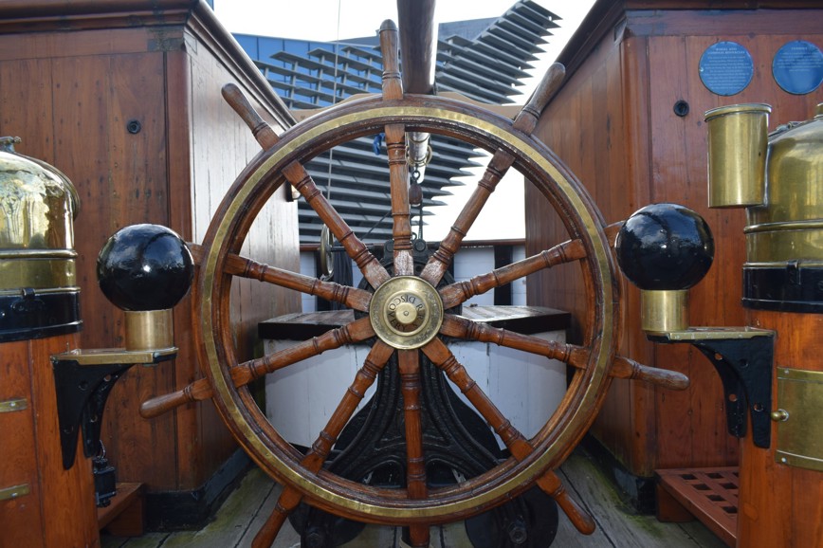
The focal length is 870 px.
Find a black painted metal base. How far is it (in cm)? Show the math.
Position in the image: (741, 377)
Opposite edges: (719, 329), (770, 443)
Apparent span = √((770 − 719)² + (443 − 329)²) = 125 px
Actual span ≈ 26.0 cm
Distance from the camera = focal length × actual span ÷ apparent span = 870 × 26.0 ÷ 125 = 181.0 cm
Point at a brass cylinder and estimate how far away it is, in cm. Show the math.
Position in the image: (737, 155)
Opposite edges: (733, 207), (740, 104)
Apparent span = √((740 − 733)² + (207 − 104)²) = 103 px
Actual span ≈ 21.0 cm
Distance from the camera = focal length × actual span ÷ apparent span = 870 × 21.0 ÷ 103 = 177.4 cm
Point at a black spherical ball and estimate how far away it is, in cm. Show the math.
Position in the image: (144, 268)
Opposite edges: (97, 269), (193, 266)
Apparent span = √((193 − 97)² + (269 − 266)²) = 96 px
Actual span ≈ 20.3 cm
Distance from the camera = focal length × actual span ÷ apparent span = 870 × 20.3 ÷ 96 = 184.0 cm
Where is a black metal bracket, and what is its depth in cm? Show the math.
Position in the image: (90, 392)
Opposite edges: (63, 466), (118, 350)
Apparent span = √((118 − 63)² + (466 − 350)²) = 128 px
Actual span ≈ 27.5 cm
Distance from the camera = focal length × actual span ÷ apparent span = 870 × 27.5 ÷ 128 = 186.9 cm
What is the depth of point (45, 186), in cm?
183.4
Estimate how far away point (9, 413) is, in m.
1.77
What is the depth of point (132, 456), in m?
2.57
